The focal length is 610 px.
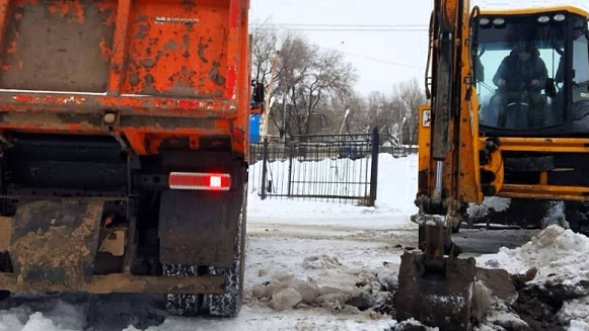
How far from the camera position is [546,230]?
7.26 meters

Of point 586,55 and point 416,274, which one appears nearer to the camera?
point 416,274

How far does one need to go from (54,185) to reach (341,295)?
8.90 ft

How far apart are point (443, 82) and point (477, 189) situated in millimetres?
1646

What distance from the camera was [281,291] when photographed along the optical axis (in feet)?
18.0

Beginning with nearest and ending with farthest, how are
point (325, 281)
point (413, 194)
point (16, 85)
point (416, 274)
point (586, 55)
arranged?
point (16, 85), point (416, 274), point (325, 281), point (586, 55), point (413, 194)

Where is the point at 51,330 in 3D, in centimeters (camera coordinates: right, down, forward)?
(-167, 113, 412)

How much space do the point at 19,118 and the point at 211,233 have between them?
1504mm

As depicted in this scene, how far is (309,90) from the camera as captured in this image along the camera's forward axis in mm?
52366

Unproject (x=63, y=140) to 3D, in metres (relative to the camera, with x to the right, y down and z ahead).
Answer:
(-1.69, -0.19, 4.36)

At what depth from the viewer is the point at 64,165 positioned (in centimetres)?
454

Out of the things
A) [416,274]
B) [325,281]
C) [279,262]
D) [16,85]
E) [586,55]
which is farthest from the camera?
[586,55]

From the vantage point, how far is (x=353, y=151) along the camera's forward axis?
17.0 meters

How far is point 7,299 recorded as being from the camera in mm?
5258

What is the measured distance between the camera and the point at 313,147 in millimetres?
17281

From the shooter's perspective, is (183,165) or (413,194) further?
(413,194)

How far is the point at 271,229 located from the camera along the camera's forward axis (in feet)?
37.0

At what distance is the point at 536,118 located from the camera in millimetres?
8359

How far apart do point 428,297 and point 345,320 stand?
0.71 meters

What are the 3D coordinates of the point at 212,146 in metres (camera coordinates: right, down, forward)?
(-0.60, -0.14, 4.40)

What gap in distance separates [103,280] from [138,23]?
6.00 ft

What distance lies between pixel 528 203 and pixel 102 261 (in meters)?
6.29

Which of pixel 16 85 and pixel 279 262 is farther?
pixel 279 262
